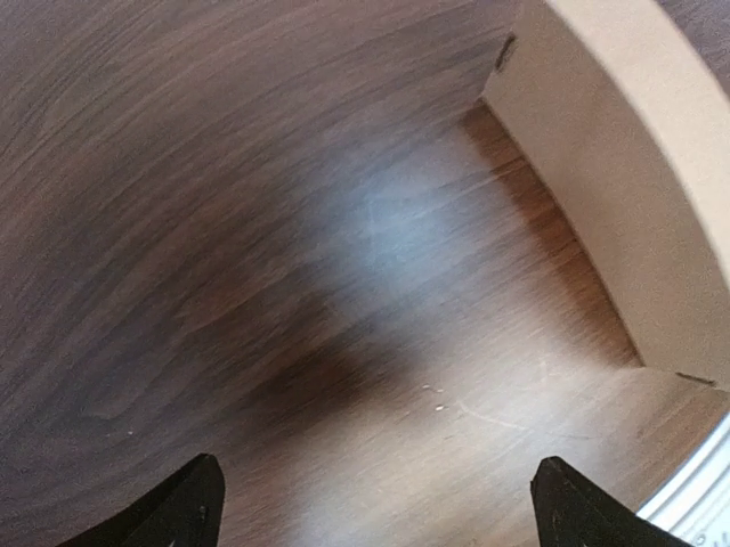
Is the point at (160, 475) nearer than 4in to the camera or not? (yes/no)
no
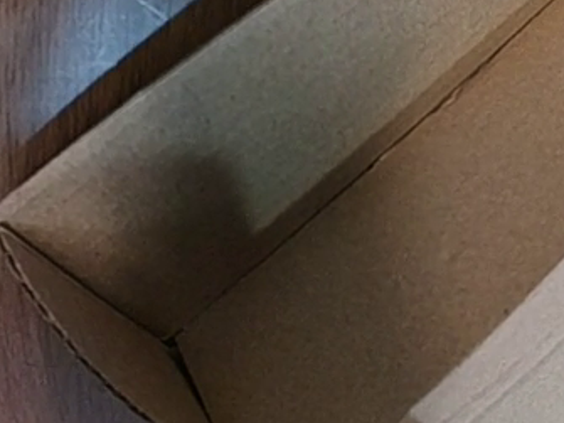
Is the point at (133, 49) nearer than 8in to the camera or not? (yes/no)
yes
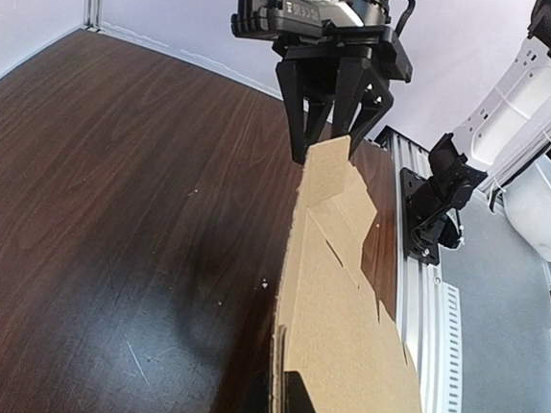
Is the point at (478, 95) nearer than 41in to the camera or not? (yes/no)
yes
